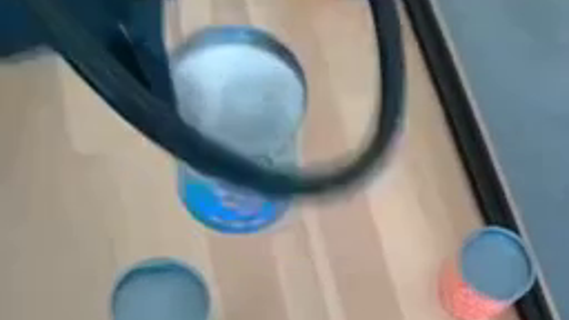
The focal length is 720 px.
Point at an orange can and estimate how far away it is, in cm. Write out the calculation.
Position in the image: (492, 276)
Endpoints: (450, 312), (520, 241)
Size in the image = √((520 - 450)² + (312 - 241)²) = 100 px
True size ≈ 8.1 cm
Depth = focal length × true size / size in the image = 720 × 8.1 / 100 = 58.3 cm
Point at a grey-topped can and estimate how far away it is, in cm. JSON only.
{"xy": [163, 318], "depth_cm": 47.2}
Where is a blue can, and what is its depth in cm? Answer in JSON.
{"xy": [234, 116], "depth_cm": 33.0}
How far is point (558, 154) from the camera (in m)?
1.82
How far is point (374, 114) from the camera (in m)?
0.68
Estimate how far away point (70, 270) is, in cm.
55.2
